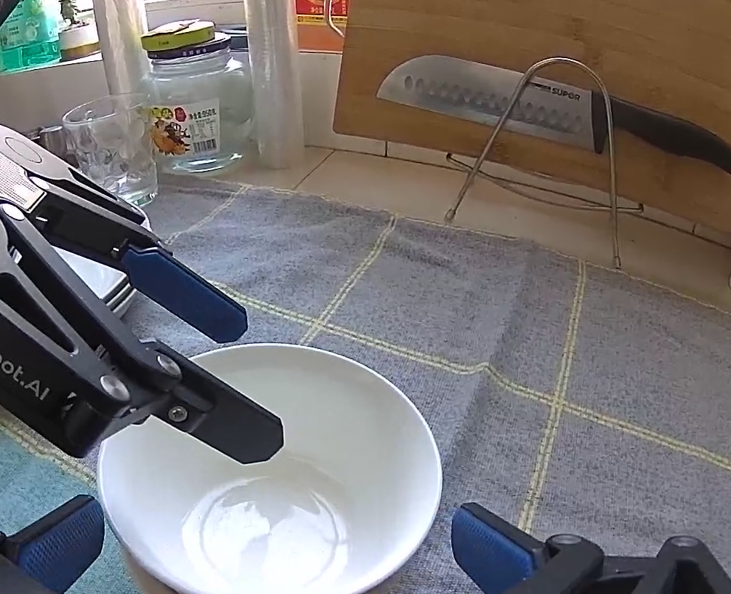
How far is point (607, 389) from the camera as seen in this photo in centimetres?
30.1

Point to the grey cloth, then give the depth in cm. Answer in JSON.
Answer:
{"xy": [479, 331], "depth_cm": 33.5}

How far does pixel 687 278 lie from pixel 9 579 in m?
0.489

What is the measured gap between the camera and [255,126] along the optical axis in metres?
0.521

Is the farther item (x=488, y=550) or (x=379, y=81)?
(x=379, y=81)

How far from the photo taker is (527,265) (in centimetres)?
39.2

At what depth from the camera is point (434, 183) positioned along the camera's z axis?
1.684ft

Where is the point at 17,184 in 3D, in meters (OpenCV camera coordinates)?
(-0.107, -0.040, 0.142)

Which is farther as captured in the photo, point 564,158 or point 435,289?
point 564,158

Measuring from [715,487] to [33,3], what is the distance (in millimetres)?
930

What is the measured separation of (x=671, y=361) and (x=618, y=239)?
158mm

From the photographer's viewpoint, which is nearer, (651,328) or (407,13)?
(651,328)

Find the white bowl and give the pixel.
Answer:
(272, 484)

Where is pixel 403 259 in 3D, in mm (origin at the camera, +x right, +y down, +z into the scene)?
(28, -27, 398)

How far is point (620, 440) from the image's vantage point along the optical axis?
0.271 metres

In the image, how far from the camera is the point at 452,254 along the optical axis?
0.403 m

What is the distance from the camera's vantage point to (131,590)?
19.0cm

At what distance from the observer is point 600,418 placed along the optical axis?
283 millimetres

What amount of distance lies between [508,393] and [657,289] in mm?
191
